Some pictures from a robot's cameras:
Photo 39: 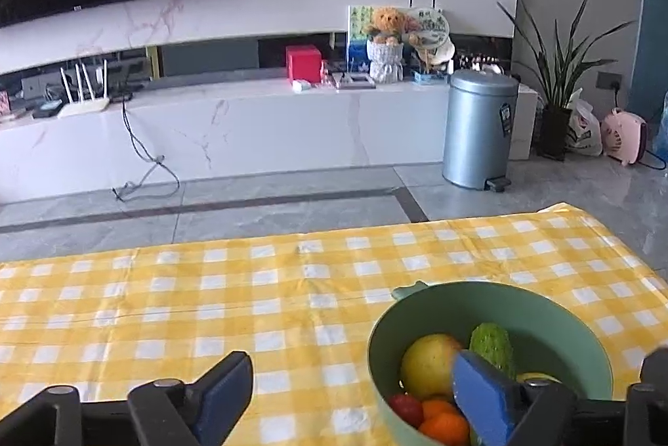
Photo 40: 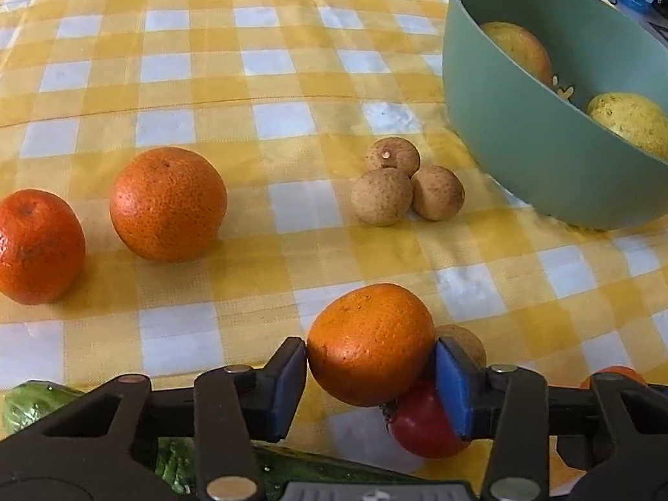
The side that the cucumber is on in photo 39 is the right.
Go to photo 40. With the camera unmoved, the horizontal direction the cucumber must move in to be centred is right.
